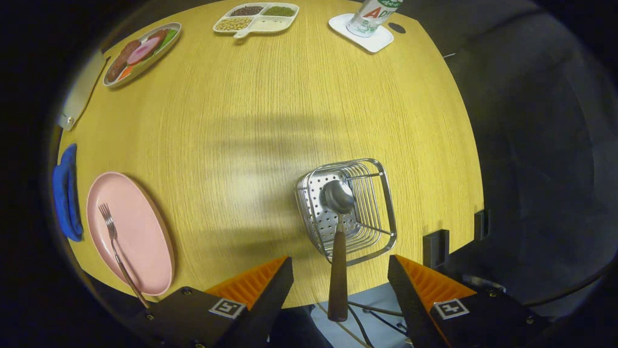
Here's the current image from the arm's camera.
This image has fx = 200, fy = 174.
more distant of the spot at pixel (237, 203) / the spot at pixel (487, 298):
spot at pixel (237, 203)
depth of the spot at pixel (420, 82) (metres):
0.354
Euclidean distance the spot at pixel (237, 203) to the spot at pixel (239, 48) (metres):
0.313
